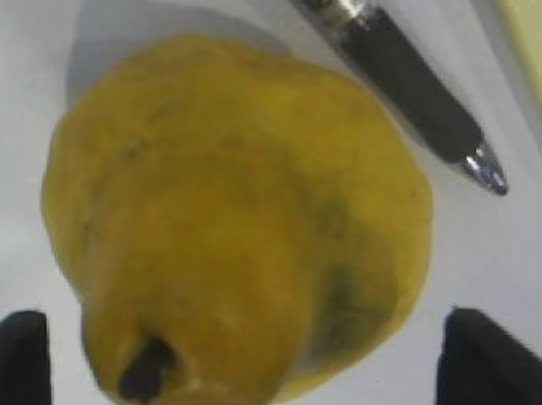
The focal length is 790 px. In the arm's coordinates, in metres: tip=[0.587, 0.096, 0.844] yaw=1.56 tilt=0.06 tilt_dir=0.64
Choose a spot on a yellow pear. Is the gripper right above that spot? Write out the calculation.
Yellow pear: pixel (238, 200)
Going straight down, the gripper lands at: (245, 366)
Offset right in the image: about -0.001 m
Offset up in the image: about 0.027 m
Image right, in the arm's axes = (cos(yaw), sin(yaw)) = (cos(1.56), sin(1.56)) = (0.011, 1.000)
Image up, in the arm's axes = (-sin(yaw), cos(yaw)) = (-1.000, 0.011)
Move = offset right * image right + offset up * image up = -0.001 * (0.011, 1.000) + 0.027 * (-1.000, 0.011) = (-0.027, -0.001) m
New position = tip + move = (0.587, 0.096) + (-0.027, -0.001) = (0.560, 0.095) m
Distance to move = sqrt((-0.027)^2 + (-0.001)^2) = 0.027 m
Lined up (within 0.02 m)? 0.027 >= 0.02, so no
